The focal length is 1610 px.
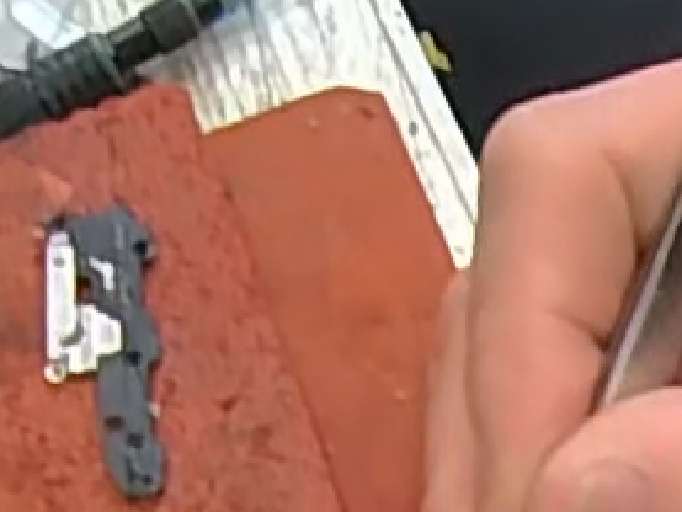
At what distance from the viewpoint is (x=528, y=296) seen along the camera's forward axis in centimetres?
18.4

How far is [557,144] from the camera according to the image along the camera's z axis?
18.8 cm

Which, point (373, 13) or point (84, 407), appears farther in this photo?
point (373, 13)

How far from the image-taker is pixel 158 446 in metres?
0.23

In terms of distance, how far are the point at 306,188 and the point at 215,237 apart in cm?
3.9

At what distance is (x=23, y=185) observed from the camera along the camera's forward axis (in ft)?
0.84

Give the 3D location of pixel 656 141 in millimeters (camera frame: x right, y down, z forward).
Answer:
(36, -13, 186)

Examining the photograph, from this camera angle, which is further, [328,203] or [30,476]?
[328,203]

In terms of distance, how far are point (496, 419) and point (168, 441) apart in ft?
0.20

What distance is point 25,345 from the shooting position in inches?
9.52

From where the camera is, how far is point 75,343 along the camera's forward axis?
0.24 metres

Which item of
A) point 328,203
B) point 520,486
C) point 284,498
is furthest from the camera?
point 328,203

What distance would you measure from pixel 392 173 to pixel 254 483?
78 millimetres

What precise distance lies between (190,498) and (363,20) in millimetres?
115

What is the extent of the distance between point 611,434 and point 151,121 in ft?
0.36

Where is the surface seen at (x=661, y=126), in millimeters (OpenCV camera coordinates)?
(37, -15, 187)

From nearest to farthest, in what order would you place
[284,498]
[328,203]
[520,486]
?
[520,486] < [284,498] < [328,203]

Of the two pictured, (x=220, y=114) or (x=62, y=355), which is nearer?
(x=62, y=355)

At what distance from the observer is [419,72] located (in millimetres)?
296

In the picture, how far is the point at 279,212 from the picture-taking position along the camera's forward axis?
0.28 metres

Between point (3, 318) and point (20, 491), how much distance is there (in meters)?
0.03

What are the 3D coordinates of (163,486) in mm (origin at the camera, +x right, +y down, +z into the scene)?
(-25, 32, 226)

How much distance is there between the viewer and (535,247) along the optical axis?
0.606ft
